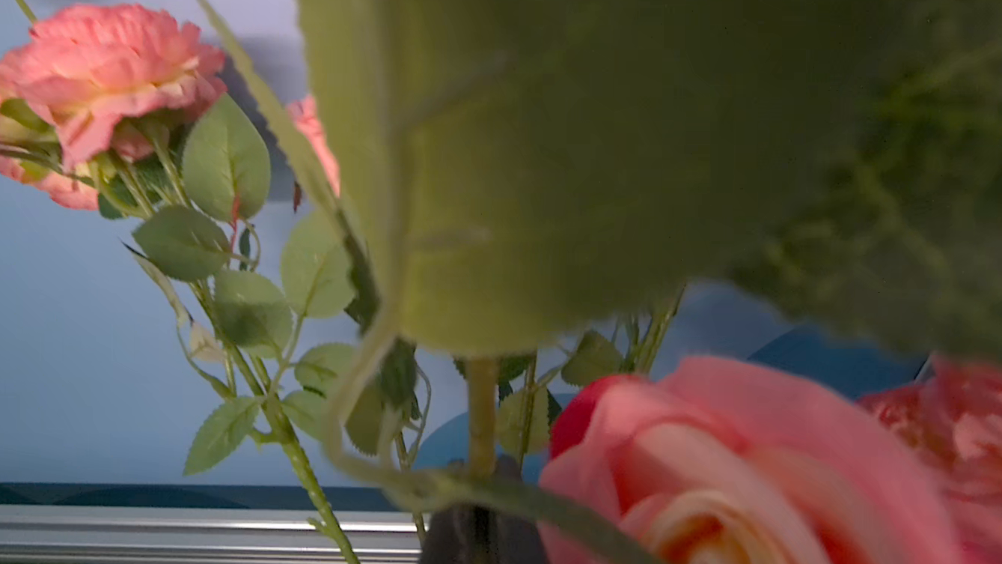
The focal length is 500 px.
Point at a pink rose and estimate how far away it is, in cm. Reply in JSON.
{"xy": [108, 64], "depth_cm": 18.5}
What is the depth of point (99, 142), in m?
0.187
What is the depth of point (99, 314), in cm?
38.8
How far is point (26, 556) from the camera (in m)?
0.439
